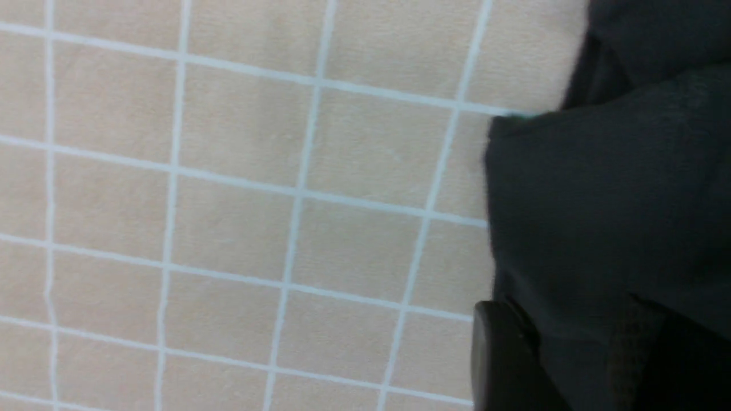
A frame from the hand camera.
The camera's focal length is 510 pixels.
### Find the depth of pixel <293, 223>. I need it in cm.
19.3 centimetres from the camera.

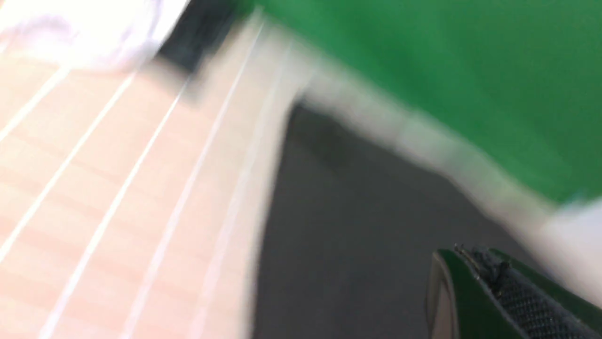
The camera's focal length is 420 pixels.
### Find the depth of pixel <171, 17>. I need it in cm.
44.7 centimetres from the camera.

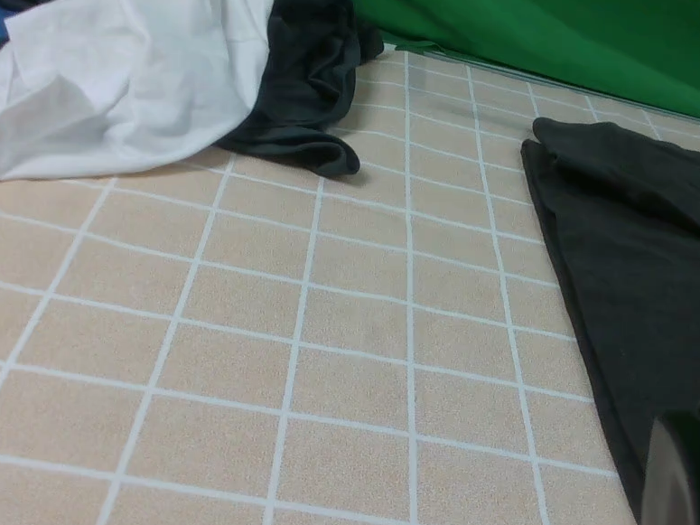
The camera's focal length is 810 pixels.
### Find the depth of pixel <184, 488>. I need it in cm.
26.1 centimetres from the camera.

